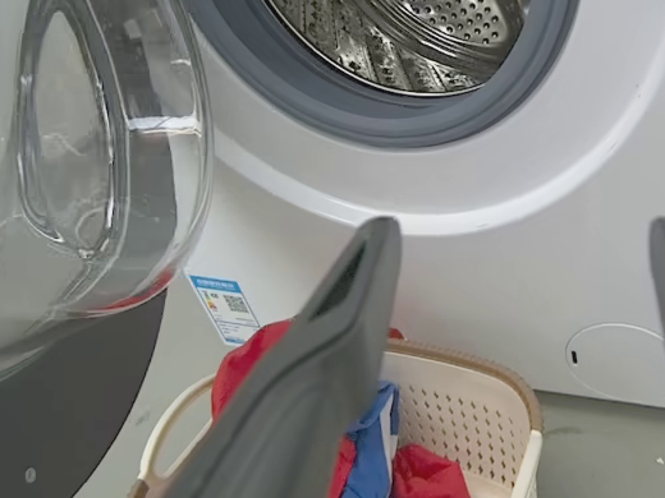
Range to pixel x=435, y=332? Round it.
Estimated at 65 cm.
Range to pixel x=242, y=184? Round it.
Estimated at 64 cm.
Range to pixel x=464, y=55? Round it.
Estimated at 84 cm.
